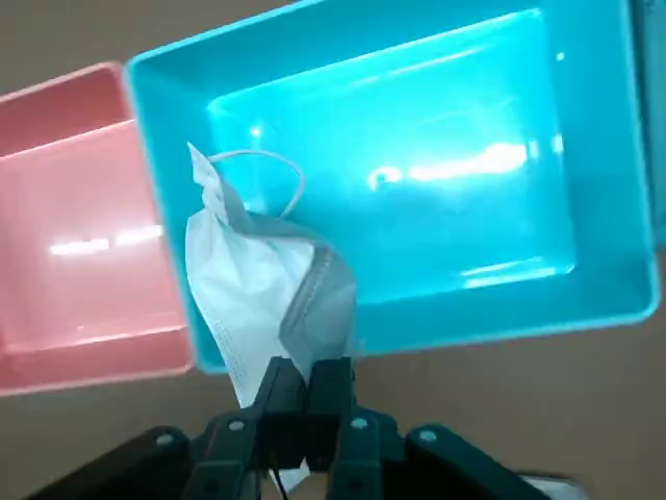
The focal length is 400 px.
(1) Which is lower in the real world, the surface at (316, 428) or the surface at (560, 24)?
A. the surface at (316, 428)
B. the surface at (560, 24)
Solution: B. the surface at (560, 24)
